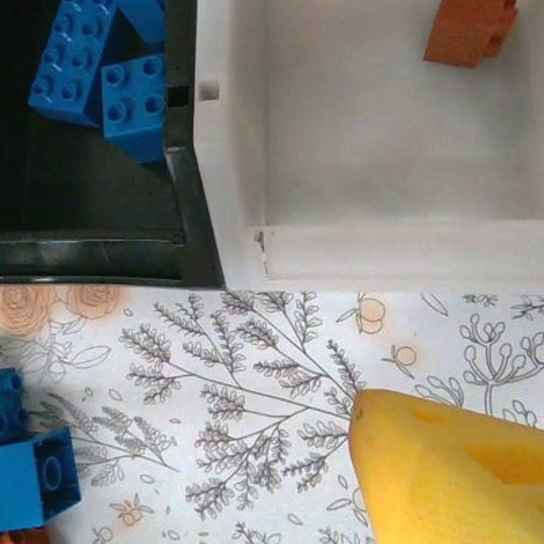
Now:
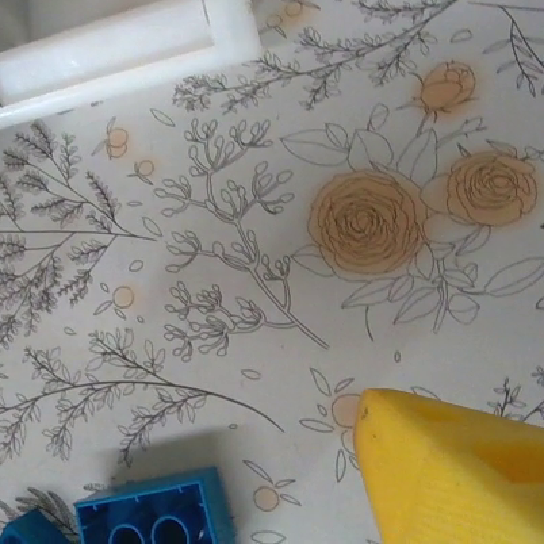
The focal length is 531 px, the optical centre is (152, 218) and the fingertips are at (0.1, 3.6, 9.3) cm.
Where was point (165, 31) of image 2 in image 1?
[499, 263]
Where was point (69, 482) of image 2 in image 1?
out of view
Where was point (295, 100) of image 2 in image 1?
out of view
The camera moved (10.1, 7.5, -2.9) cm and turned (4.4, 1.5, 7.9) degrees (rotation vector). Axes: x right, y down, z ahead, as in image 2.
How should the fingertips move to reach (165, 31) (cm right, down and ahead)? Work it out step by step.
In image 1: (499, 263)
Lens distortion: small
Without the rotation = (499, 263) rotated by (-4.4, -1.5, -7.9) degrees = (487, 256)
Disparity in x = 487 - 165 = 322 px
Pixels from centre = 487 - 152 = 335 px
Depth = (focal length · move right - pixels from centre · move ahead) / disparity = (531 · 10.1 - 335 · (-2.9)) / 322 = (5363.1 - (-971.5)) / 322 = 6334.6 / 322 = 19.7 cm
Right of the camera = (x - centre x) · depth / focal length = (165 - 152) · 19.7 / 531 = 0.5 cm
Down from the camera = (y - centre y) · depth / focal length = (31 - 218) · 19.7 / 531 = -6.9 cm
Offset = (right, down, depth) - fingertips = (0.5, -6.9, 19.7) - (0.1, 3.6, 9.3) = (0.4, -10.5, 10.4) cm
Between the fingers? no
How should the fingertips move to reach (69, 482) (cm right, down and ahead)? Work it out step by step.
In image 1: out of view, so can't triangulate
Estimated depth ≈ 20.8 cm
Right of the camera = (x - centre x) · depth / focal length = (69 - 152) · 20.8 / 531 = -3.3 cm
Down from the camera = (y - centre y) · depth / focal length = (482 - 218) · 20.8 / 531 = 10.3 cm
Offset = (right, down, depth) - fingertips = (-3.3, 10.3, 20.8) - (0.1, 3.6, 9.3) = (-3.4, 6.7, 11.5) cm
Between the fingers? no
